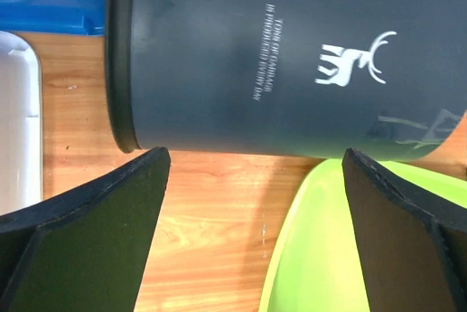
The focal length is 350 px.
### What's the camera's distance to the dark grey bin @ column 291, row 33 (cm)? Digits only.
22.6

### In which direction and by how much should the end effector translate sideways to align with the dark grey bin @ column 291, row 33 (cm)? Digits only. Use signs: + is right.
2.0

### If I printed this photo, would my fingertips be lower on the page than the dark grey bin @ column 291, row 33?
yes

